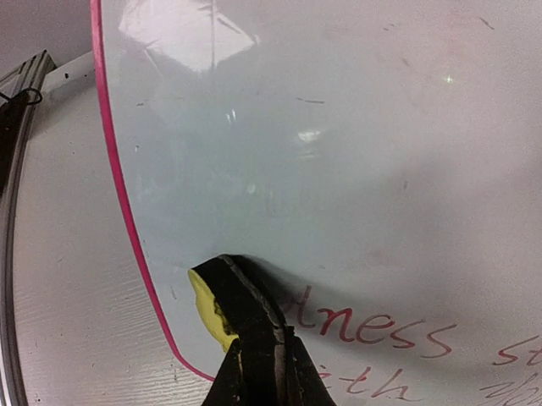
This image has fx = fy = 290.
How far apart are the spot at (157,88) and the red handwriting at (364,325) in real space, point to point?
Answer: 4.8 inches
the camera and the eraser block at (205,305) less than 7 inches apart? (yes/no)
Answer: yes
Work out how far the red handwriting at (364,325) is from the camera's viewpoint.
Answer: 4.3 inches
